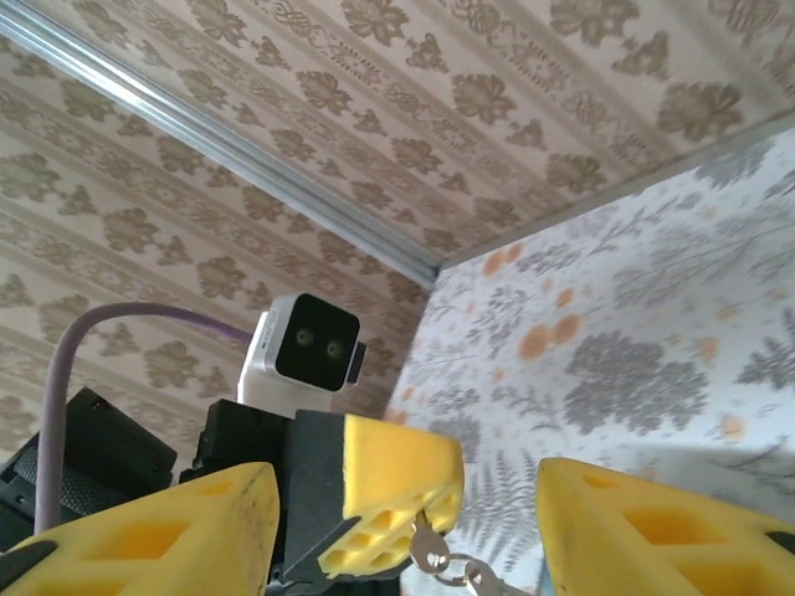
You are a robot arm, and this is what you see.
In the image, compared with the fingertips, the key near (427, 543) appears lower.
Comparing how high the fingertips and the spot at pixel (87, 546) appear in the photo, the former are higher.
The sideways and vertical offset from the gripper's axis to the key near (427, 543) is 0.3 in right and 2.6 in down.
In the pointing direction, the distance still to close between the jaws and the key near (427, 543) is 1.5 in.
